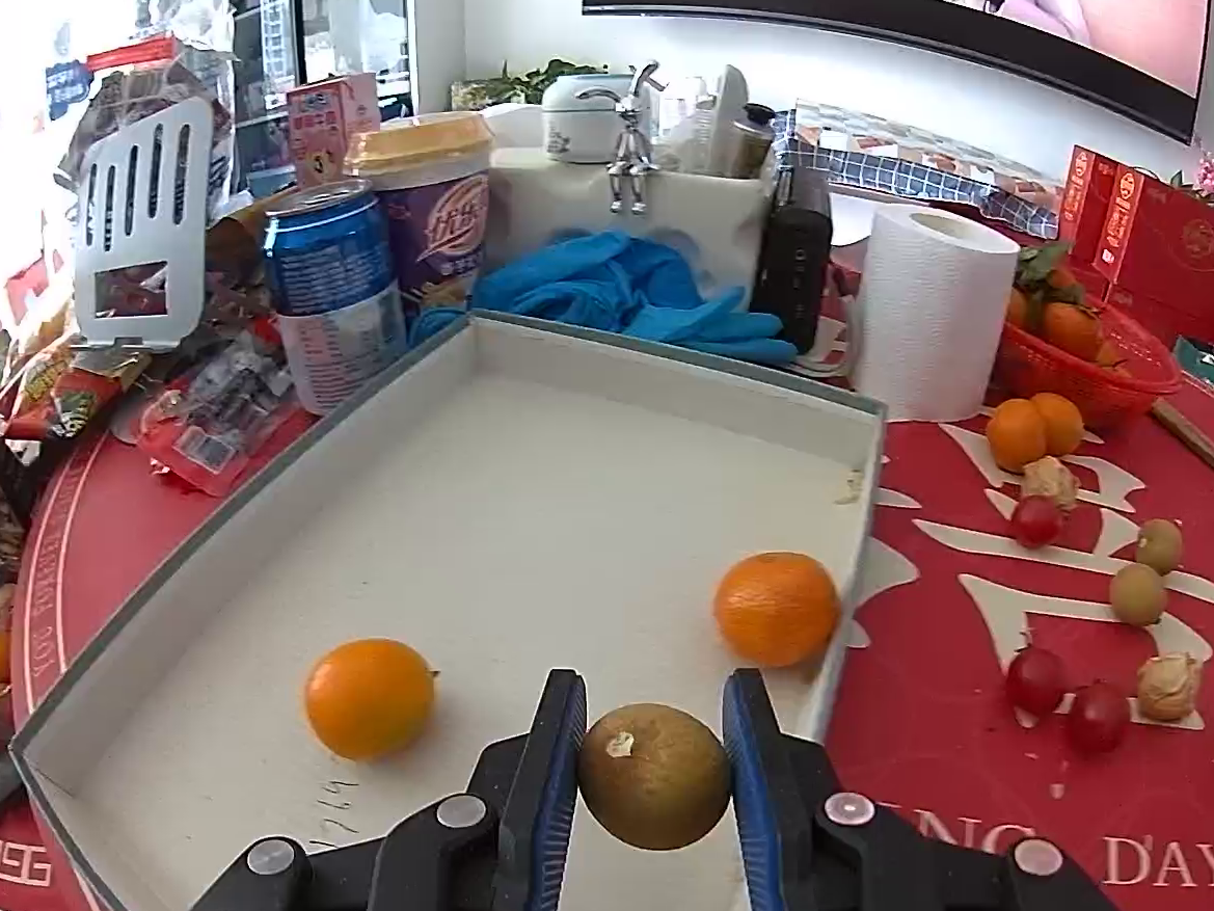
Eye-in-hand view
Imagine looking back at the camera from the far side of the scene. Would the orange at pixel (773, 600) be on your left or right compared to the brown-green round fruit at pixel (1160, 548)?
right

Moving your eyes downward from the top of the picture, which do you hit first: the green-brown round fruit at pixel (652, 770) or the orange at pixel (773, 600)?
the orange

